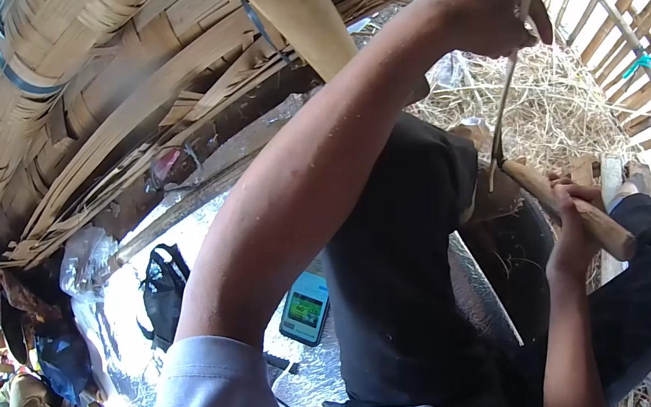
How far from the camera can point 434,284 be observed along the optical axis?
0.801 feet

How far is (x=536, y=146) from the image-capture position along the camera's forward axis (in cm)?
91.3

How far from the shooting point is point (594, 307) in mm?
321

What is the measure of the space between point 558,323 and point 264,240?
13.39 inches

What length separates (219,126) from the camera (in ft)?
2.320

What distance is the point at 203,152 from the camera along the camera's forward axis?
709mm

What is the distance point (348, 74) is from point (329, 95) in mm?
16

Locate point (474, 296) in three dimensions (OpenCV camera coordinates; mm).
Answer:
(236, 150, 492)

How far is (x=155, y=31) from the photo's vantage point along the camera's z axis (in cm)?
45.9

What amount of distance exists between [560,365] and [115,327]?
963 millimetres

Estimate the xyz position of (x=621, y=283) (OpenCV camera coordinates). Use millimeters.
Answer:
(391, 101, 315)

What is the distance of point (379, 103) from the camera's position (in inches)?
7.22

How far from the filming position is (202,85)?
534 mm

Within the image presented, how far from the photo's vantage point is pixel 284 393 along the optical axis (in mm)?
577

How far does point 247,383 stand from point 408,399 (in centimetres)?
24.4

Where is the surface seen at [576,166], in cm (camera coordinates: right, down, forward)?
(66.5, -12.1, 73.1)
